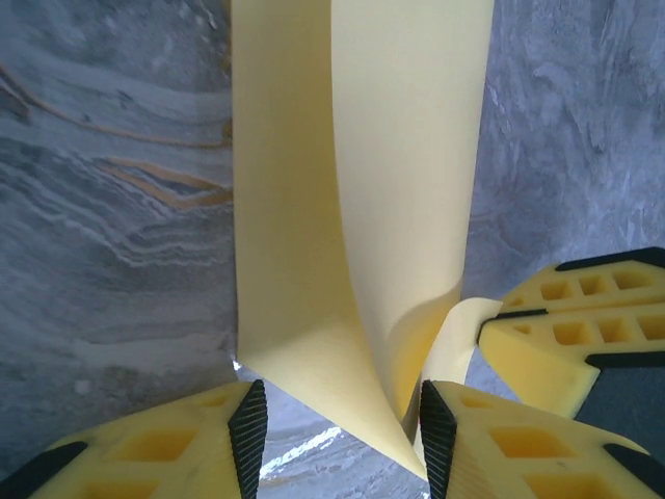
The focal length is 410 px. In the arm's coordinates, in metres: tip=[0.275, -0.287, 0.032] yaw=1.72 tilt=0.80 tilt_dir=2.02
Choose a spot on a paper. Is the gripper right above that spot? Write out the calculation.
Paper: pixel (340, 352)
Where the gripper would land: (318, 388)
Offset right in the picture ≈ 0.005 m
Offset up in the picture ≈ 0.008 m
Picture right, in the arm's axes = (cos(yaw), sin(yaw)) = (cos(1.72), sin(1.72)) = (-0.149, 0.989)
Picture up, in the arm's axes = (-sin(yaw), cos(yaw)) = (-0.989, -0.149)
Move = offset right * picture right + offset up * picture up = 0.005 * (-0.149, 0.989) + 0.008 * (-0.989, -0.149) = (-0.009, 0.004) m
Goal = tip + move = (0.275, -0.287) + (-0.009, 0.004) = (0.266, -0.283) m
Distance to move = sqrt((-0.009)^2 + 0.004^2) = 0.010 m
Lined up (within 0.02 m)? 0.010 < 0.02, so yes
